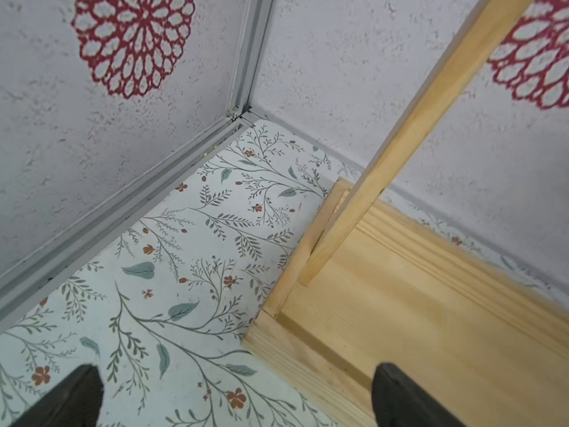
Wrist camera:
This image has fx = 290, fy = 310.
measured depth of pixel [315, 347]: 29.8 cm
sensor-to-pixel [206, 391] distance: 24.5 cm
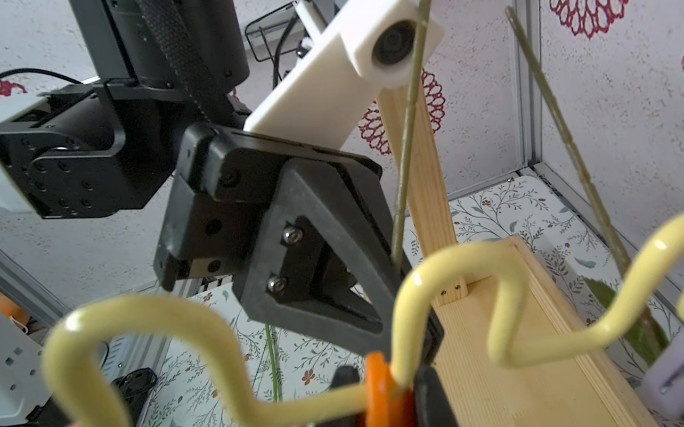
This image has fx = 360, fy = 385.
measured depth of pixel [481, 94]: 63.5 cm
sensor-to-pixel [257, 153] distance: 13.5 cm
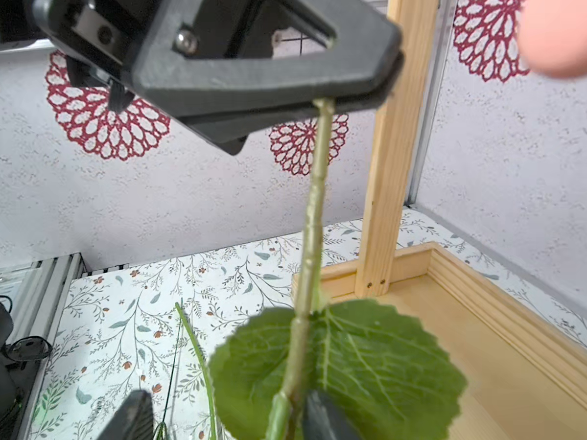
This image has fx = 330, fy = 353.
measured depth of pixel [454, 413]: 10.0 cm
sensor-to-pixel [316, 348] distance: 10.2 cm
